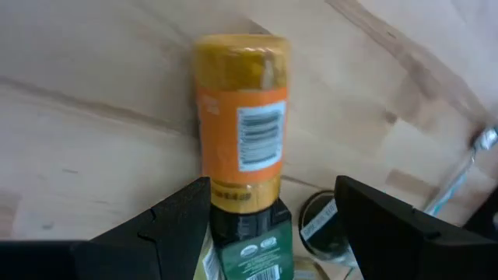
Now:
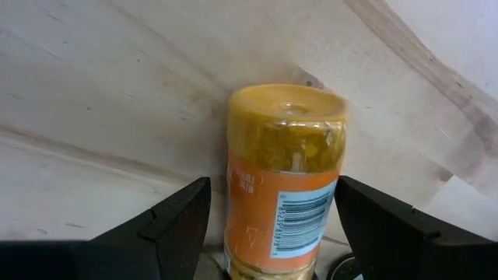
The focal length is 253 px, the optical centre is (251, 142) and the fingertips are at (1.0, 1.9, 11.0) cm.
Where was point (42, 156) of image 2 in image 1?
[43, 106]
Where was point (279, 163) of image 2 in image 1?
[235, 84]
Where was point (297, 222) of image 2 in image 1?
[257, 136]
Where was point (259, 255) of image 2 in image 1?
[230, 171]
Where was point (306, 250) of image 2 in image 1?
[269, 163]
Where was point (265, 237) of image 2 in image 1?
[232, 153]
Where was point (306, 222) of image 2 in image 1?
[265, 136]
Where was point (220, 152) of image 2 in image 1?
[191, 99]
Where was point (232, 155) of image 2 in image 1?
[199, 87]
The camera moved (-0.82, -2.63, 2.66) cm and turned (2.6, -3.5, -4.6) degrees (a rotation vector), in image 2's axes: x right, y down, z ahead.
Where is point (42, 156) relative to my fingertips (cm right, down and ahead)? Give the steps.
Match in image 1: (43, 106)
Lens distortion: small
With the camera's turn undone = (43, 106) rotated by (-2.6, 3.5, 4.6) degrees = (72, 104)
Parallax in y = 104 - 156 = -52 px
Pixels from centre = 104 - 142 = -38 px
Depth = (focal length × move down - pixels from centre × move ahead) / parallax = (253 × (-2.63) - (-38) × 2.66) / (-52) = (-665.39 - (-101.08)) / (-52) = -564.31 / (-52) = 10.9 cm
Right of the camera = (x - centre x) × depth / focal length = (42 - 251) × 10.9 / 253 = -9.0 cm
Down from the camera = (y - centre y) × depth / focal length = (156 - 142) × 10.9 / 253 = 0.6 cm
From the fingertips = (right, down, depth) - fingertips = (-9.0, 0.6, 10.9) - (1.0, 1.9, 11.0) = (-10.0, -1.3, -0.1) cm
Would the fingertips close on that exact spot? no
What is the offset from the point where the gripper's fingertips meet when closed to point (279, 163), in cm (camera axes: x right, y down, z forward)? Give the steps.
Match in image 1: (235, 84)
Lens distortion: small
With the camera's turn undone = (235, 84) rotated by (-2.6, 3.5, 4.6) degrees = (255, 96)
Parallax in y = 96 - 163 = -67 px
Pixels from centre = 96 - 142 = -46 px
Depth = (focal length × move down - pixels from centre × move ahead) / parallax = (253 × (-2.63) - (-46) × 2.66) / (-67) = (-665.39 - (-122.36)) / (-67) = -543.03 / (-67) = 8.1 cm
Right of the camera = (x - centre x) × depth / focal length = (279 - 251) × 8.1 / 253 = 0.9 cm
Down from the camera = (y - centre y) × depth / focal length = (163 - 142) × 8.1 / 253 = 0.7 cm
From the fingertips = (right, down, depth) - fingertips = (0.9, 0.7, 8.1) - (1.0, 1.9, 11.0) = (-0.1, -1.2, -2.9) cm
Would the fingertips close on that exact spot? no
